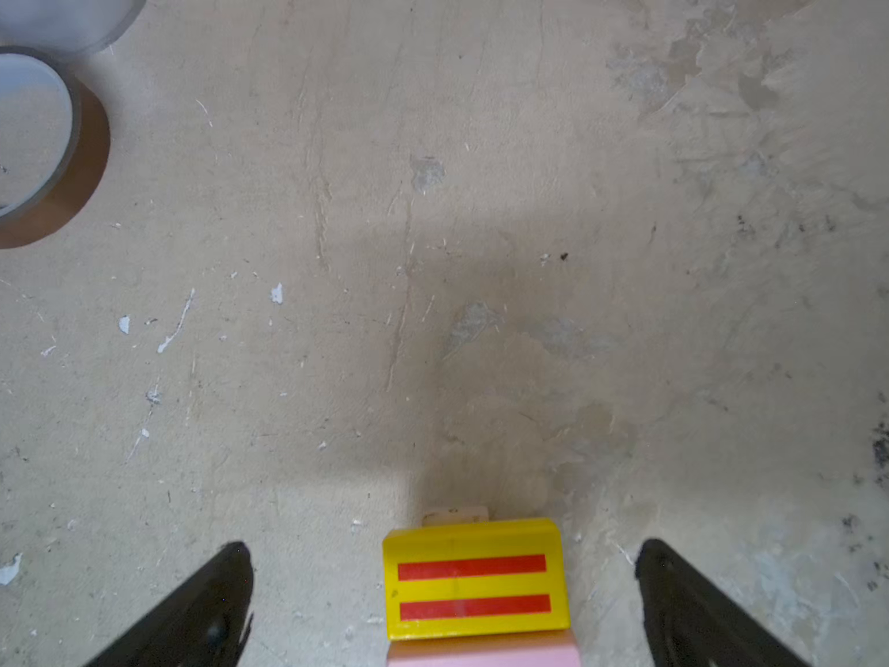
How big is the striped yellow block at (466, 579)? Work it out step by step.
True size ≈ 5.7 cm
Opposite edges: (385, 585), (564, 573)
Size in pixels = √((564 − 385)² + (585 − 573)²) = 179 px
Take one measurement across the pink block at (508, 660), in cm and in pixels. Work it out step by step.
True size ≈ 5.9 cm
Opposite edges: (387, 660), (580, 660)
Size in pixels = 580 − 387 = 193 px
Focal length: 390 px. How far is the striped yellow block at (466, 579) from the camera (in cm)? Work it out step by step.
Depth = focal length × true size ÷ size in pixels = 390 × 5.7 ÷ 179 = 12.4 cm
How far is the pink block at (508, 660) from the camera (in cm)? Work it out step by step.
Depth = focal length × true size ÷ size in pixels = 390 × 5.9 ÷ 193 = 11.9 cm
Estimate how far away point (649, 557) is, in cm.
8.8
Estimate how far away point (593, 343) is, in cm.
16.3
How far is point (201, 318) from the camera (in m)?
0.175
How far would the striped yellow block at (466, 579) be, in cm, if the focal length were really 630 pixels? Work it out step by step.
Depth = focal length × true size ÷ size in pixels = 630 × 5.7 ÷ 179 = 20.1 cm
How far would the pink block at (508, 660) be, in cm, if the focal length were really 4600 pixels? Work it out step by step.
Depth = focal length × true size ÷ size in pixels = 4600 × 5.9 ÷ 193 = 140.6 cm
